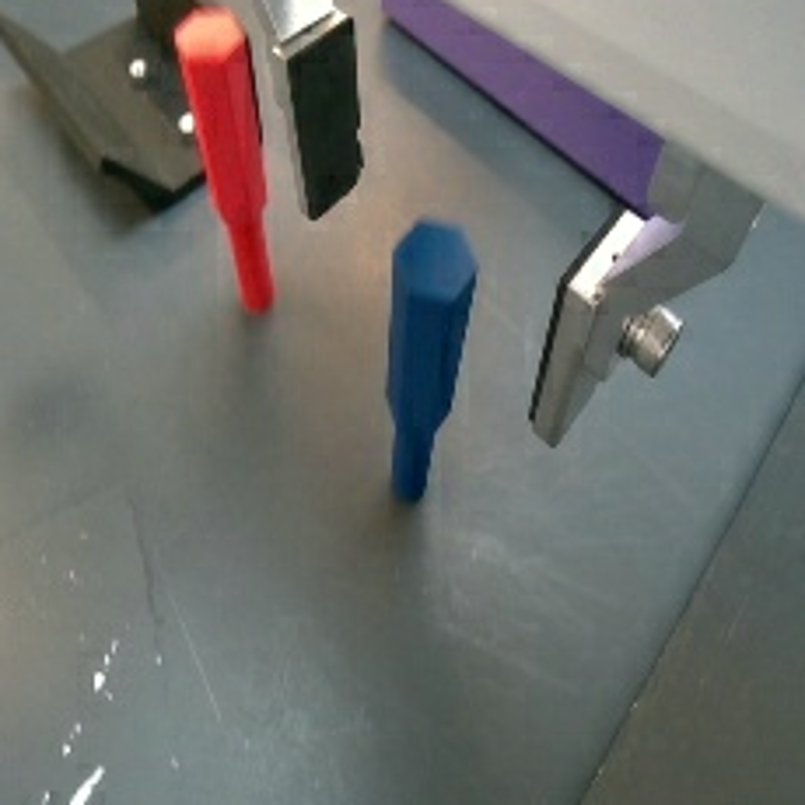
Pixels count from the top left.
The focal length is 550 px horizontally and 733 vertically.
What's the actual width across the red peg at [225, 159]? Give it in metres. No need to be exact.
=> 0.02 metres.
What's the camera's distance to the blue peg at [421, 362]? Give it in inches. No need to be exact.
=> 6 inches.
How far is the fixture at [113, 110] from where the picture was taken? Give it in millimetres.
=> 306 millimetres.
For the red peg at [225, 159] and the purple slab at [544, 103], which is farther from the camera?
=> The purple slab.
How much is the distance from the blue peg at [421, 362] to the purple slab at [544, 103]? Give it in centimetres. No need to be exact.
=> 21 centimetres.
